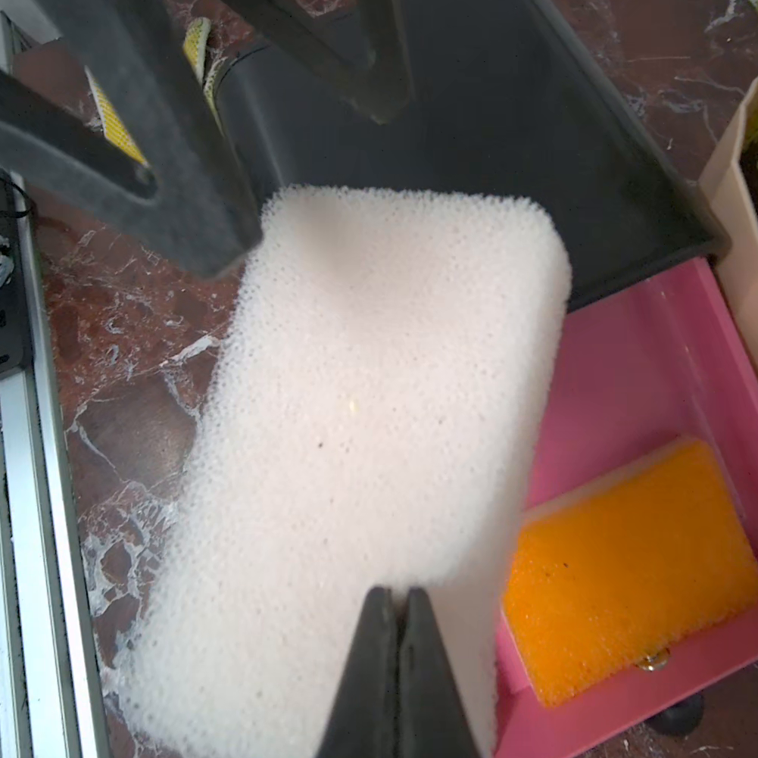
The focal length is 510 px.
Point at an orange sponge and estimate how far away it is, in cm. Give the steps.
Location: (633, 567)
Endpoints: (509, 625), (736, 515)
Apparent span = √((736 − 509)² + (625 − 515)²) = 252 px
True span ≈ 11.3 cm
Distance from the camera = focal length × true span / apparent span = 510 × 11.3 / 252 = 22.9 cm
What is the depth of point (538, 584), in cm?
22.6
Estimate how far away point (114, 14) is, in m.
0.062
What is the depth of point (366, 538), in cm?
9.5
